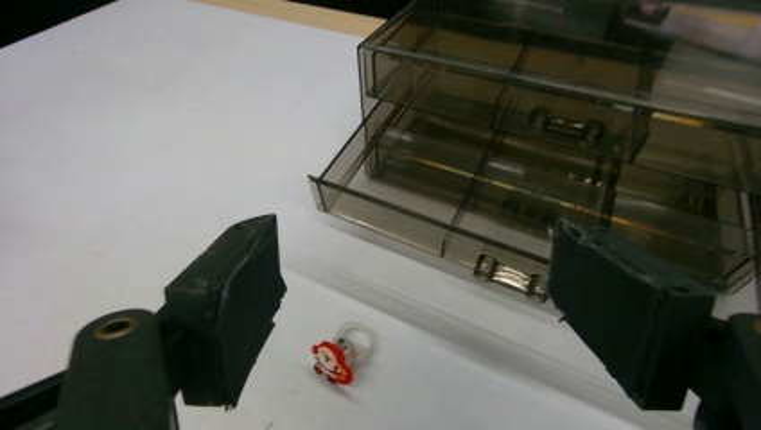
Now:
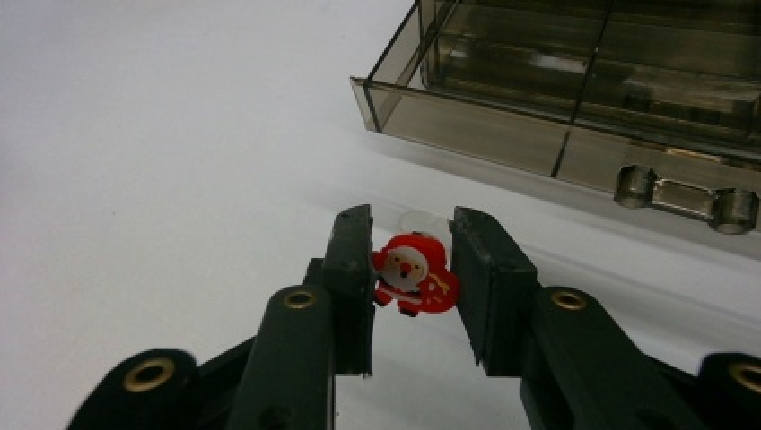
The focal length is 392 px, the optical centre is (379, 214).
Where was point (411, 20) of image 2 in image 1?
[358, 135]
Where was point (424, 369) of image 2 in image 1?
[341, 393]
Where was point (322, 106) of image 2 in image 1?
[286, 183]
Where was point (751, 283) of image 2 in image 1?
[570, 340]
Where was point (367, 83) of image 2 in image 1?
[319, 180]
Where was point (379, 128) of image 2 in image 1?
[326, 209]
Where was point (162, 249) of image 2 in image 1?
[140, 288]
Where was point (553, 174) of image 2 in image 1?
[442, 255]
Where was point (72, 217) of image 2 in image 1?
[60, 255]
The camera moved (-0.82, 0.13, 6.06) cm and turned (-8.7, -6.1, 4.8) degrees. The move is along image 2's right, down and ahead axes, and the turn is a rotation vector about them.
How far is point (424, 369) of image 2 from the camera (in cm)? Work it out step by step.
Match in image 1: (341, 393)
Lens distortion: small
With the camera's turn undone = (341, 393) rotated by (8.7, 6.1, -4.8) degrees = (396, 326)
Disparity in y = 326 - 369 = -43 px
Pixels from centre = 326 - 214 = 112 px
Depth = (focal length × move down - pixels from centre × move ahead) / disparity = (392 × 0.13 - 112 × 6.06) / (-43) = (50.96 - 678.72) / (-43) = -627.76 / (-43) = 14.6 cm
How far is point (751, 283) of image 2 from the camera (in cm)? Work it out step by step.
Match in image 1: (570, 340)
Lens distortion: small
With the camera's turn undone = (570, 340) rotated by (8.7, 6.1, -4.8) degrees = (625, 264)
Disparity in x = 625 - 751 = -126 px
Pixels from centre = 625 - 379 = 246 px
Depth = (focal length × move right - pixels from centre × move ahead) / disparity = (392 × (-0.82) - 246 × 6.06) / (-126) = (-321.44 - 1490.76) / (-126) = -1812.2 / (-126) = 14.4 cm
